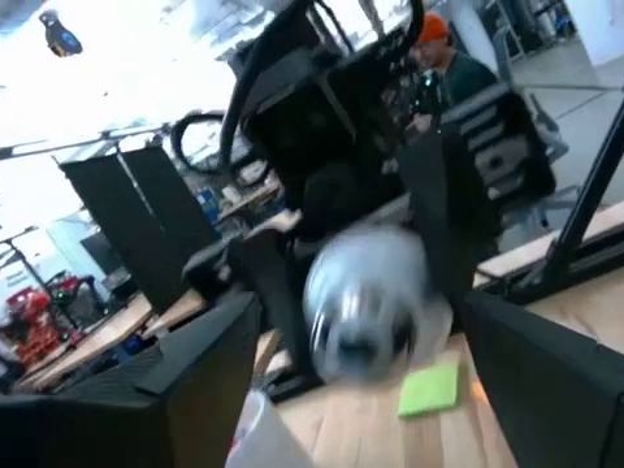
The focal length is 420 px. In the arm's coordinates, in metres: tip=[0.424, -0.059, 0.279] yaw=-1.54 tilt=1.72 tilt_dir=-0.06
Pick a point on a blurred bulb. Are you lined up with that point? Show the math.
Blurred bulb: pixel (363, 306)
Spot straight below the gripper: (369, 314)
Error right in the image ≈ -0.001 m
Error up in the image ≈ 0.005 m
Image right, in the arm's axes = (cos(yaw), sin(yaw)) = (cos(-1.54), sin(-1.54)) = (0.031, -1.000)
Image up, in the arm's axes = (-sin(yaw), cos(yaw)) = (1.000, 0.031)
Move = error right · image right + error up · image up = -0.001 · (0.031, -1.000) + 0.005 · (1.000, 0.031) = (0.005, 0.001) m
Target = tip + move = (0.424, -0.059) + (0.005, 0.001) = (0.429, -0.058) m
Distance to move = √(0.005² + 0.001²) = 0.005 m
Lined up (within 0.02 m)? 0.005 < 0.02, so yes
